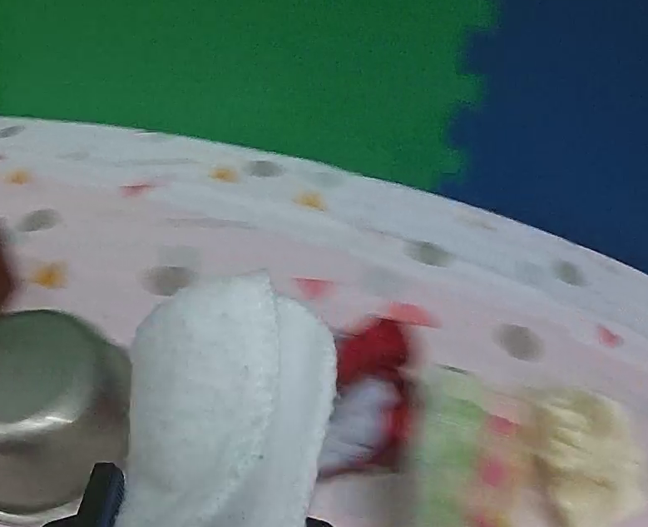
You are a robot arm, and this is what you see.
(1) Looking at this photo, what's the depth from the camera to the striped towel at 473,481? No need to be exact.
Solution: 0.21 meters.
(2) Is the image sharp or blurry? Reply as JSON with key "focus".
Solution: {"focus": "blurry"}
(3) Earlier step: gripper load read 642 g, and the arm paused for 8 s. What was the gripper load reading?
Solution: 642 g
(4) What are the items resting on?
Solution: A pale pink and white patterned surface
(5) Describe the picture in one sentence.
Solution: A blurry close-up shows a folded white cloth, a shiny metal object, a red and whitish item, a pastel multicoloured item and a cream crumpled item on a patterned pale surface, with green and blue areas behind.
